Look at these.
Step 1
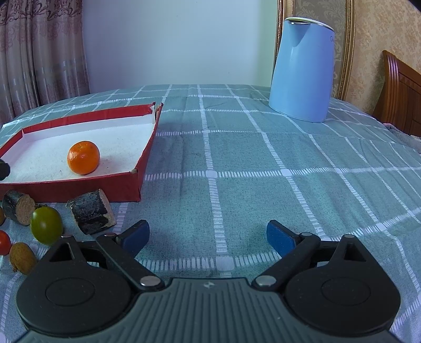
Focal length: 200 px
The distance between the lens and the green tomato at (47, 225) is 0.120 m.
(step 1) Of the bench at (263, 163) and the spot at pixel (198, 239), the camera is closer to the spot at pixel (198, 239).
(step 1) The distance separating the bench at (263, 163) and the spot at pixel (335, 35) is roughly 0.936 m.
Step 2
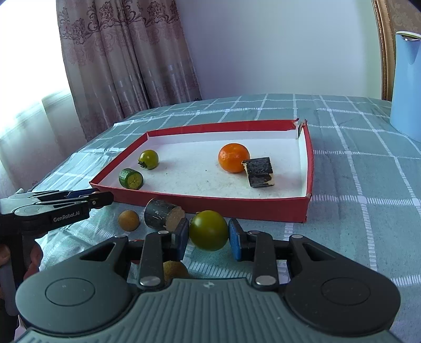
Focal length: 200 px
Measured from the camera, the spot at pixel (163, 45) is 1.082 m away.
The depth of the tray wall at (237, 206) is 0.191 m.
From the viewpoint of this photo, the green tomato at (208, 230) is 0.131 m away.
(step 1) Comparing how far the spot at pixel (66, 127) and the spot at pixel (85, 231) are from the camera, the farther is the spot at pixel (66, 127).
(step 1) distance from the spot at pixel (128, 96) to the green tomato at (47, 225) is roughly 0.465 m
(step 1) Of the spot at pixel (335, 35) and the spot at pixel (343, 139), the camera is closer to the spot at pixel (343, 139).
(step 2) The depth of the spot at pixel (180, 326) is 0.039 m.
